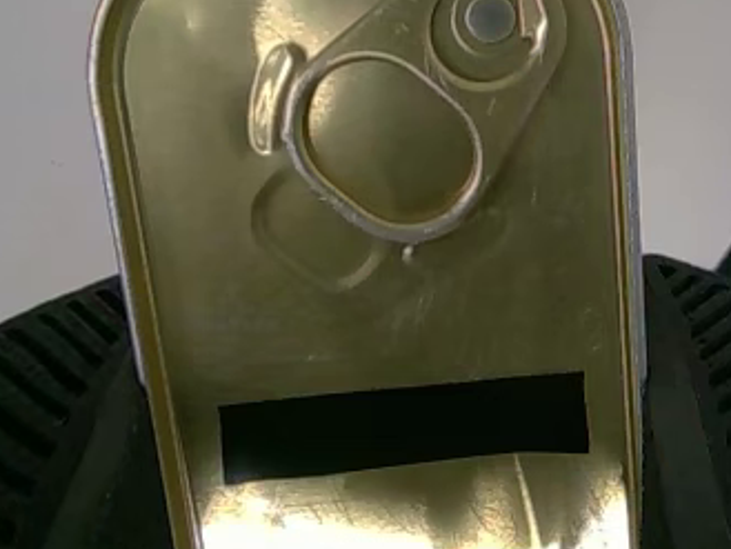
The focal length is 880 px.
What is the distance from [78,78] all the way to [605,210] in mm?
192

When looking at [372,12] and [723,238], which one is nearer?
[372,12]

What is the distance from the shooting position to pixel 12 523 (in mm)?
79

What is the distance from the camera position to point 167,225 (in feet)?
0.309

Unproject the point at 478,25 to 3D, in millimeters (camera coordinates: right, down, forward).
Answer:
(12, -26, 88)

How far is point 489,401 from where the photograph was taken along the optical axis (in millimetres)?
94

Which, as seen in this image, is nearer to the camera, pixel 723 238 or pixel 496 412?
pixel 496 412

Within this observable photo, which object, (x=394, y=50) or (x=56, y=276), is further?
(x=56, y=276)

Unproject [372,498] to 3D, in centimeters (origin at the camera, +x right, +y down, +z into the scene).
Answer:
(0.1, 2.4, 9.7)

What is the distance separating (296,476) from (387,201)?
0.104 ft

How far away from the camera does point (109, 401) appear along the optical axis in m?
0.093

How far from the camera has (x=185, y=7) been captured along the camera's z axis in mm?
90

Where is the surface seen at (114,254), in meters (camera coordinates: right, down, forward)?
(-0.068, -0.006, 0.250)

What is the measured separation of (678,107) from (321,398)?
0.588 feet

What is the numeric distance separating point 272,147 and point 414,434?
0.111ft

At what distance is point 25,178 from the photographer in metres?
0.250

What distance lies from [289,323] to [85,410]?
0.071 feet

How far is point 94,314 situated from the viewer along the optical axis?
0.351 feet

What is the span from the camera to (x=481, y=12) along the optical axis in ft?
0.286

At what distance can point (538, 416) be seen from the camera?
0.094m

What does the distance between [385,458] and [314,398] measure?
0.010m
